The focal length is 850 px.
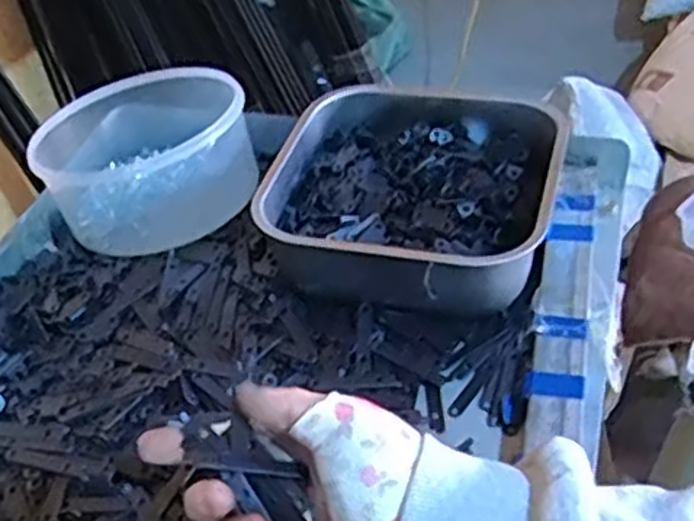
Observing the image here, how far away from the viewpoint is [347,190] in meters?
0.570

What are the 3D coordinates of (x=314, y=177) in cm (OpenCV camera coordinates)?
(-2.2, -5.4, 59.0)

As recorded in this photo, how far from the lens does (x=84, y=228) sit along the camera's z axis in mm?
610

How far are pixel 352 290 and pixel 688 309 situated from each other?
52.0 centimetres

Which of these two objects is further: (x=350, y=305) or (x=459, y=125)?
(x=459, y=125)

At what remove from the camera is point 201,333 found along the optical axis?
0.516m

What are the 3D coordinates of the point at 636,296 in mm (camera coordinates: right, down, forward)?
(329, 43, 975)

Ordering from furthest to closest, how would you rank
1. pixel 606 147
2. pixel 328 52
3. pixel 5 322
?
pixel 328 52 > pixel 606 147 > pixel 5 322

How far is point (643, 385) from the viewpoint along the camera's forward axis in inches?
42.12

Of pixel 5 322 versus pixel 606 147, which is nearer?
pixel 5 322

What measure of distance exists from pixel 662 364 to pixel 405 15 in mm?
1770

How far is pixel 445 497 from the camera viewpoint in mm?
326

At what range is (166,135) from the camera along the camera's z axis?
67.9cm

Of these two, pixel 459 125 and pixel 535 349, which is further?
pixel 459 125

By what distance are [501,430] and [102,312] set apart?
259mm

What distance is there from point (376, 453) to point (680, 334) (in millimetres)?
680

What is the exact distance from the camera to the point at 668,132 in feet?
6.036

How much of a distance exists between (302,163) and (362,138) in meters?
0.053

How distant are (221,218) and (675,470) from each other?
2.277ft

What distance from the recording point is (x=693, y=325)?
90.5 centimetres

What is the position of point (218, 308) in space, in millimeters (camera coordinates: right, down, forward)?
(-80, 31, 530)

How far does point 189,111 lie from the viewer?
0.659 meters

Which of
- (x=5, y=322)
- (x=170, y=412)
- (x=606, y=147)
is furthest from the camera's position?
(x=606, y=147)
